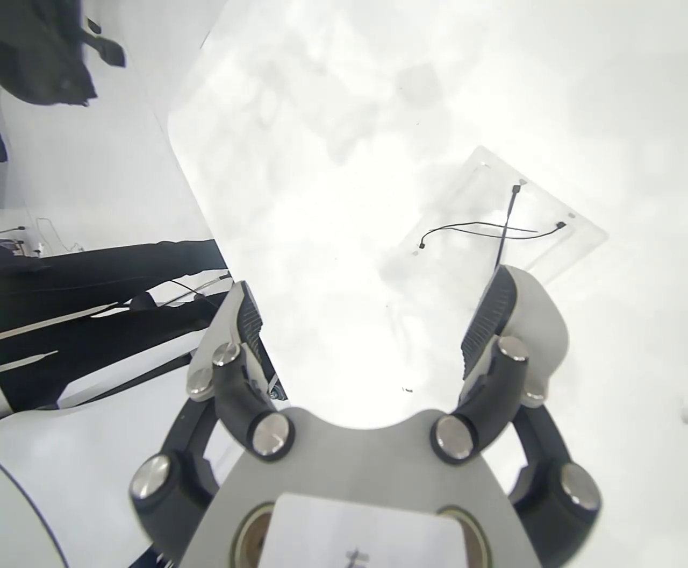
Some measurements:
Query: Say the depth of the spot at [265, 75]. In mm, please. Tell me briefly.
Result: 261 mm or so.
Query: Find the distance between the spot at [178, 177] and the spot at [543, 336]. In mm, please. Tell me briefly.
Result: Approximately 2056 mm.
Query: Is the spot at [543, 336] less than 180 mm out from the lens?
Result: Yes
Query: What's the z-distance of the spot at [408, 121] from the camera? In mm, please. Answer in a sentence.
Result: Its depth is about 207 mm.
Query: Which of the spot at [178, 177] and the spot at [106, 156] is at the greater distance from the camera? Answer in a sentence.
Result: The spot at [106, 156] lies farther out.
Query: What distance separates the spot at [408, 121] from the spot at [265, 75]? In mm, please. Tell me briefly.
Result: Approximately 177 mm.
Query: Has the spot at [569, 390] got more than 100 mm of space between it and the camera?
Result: Yes
